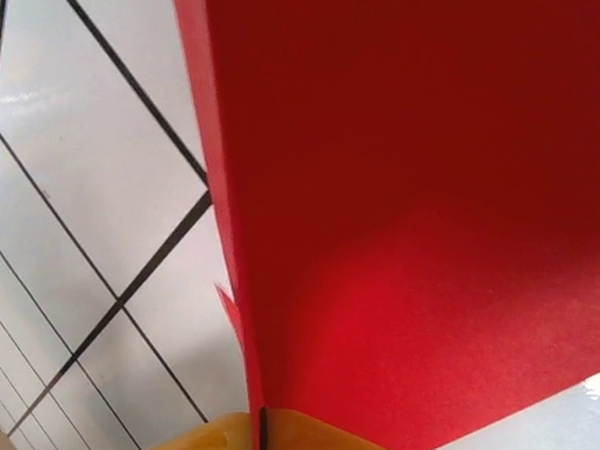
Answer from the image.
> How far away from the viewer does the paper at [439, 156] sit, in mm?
96 mm
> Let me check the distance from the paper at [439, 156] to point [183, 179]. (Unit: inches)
3.3 in
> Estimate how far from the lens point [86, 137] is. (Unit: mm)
179 mm
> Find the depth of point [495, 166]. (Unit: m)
0.092 m
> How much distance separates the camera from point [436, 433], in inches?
5.1 in
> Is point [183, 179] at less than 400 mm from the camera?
yes
